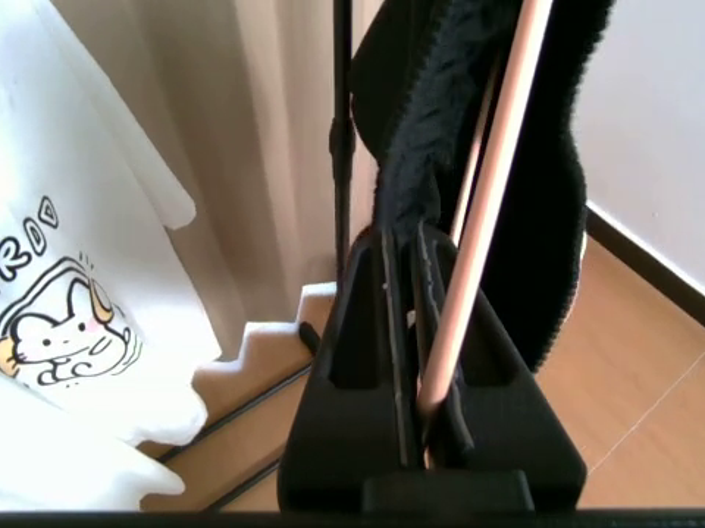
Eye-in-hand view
Operator: Say how far pixel <207, 273> is from pixel <268, 382>.
1) 36.1 cm
2) 16.7 cm
3) 78.4 cm
Robot: 1) 36.1 cm
Operator: Looking at this photo, what's the depth of pixel <608, 483>?
1) 58.4 cm
2) 31.5 cm
3) 108.1 cm
Robot: 3) 108.1 cm
Operator: Would you say pixel <207, 273> or pixel <191, 106> is farther from the camera?
1) pixel <191, 106>
2) pixel <207, 273>
Robot: 2) pixel <207, 273>
Operator: Camera distance of pixel <176, 401>?
1) 41.3 cm
2) 21.7 cm
3) 11.4 cm
4) 78.5 cm
Robot: 4) 78.5 cm
